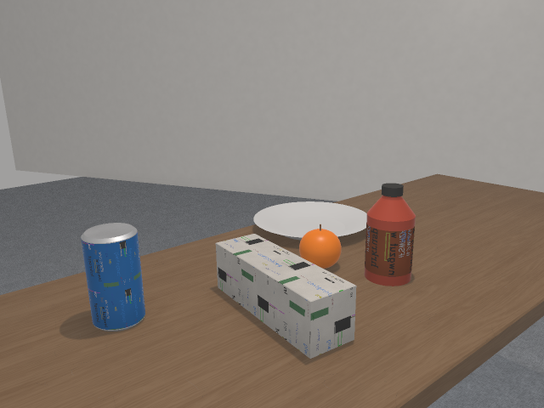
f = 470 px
<question>Guess how far pixel (411,235) is from the lens. (Unit: centimetres) Roughly is fine.</question>
<answer>~68 cm.</answer>
<question>Out of the bottle at (389,239) and the plate at (310,218), which one is the farther away?</question>
<answer>The plate.</answer>
<question>Between pixel (263,341) and the bottle at (389,239), what's the distance, in centimetres? Roughly is fine.</question>
<answer>~24 cm.</answer>
<question>Check which of pixel (310,314) and pixel (292,262) is farther from the camera.</question>
<answer>Pixel (292,262).</answer>
<question>Guess how far the box at (287,293) is from the lens. (Unit: centimetres) Roughly is fine.</question>
<answer>~54 cm.</answer>
<question>From the camera, how far is the can at (114,275), in centimetres? Roughly is fine.</question>
<answer>~56 cm.</answer>
<question>How big is the depth gap between pixel (322,207) and pixel (298,289), in centimetres? Roughly is fine.</question>
<answer>~49 cm.</answer>
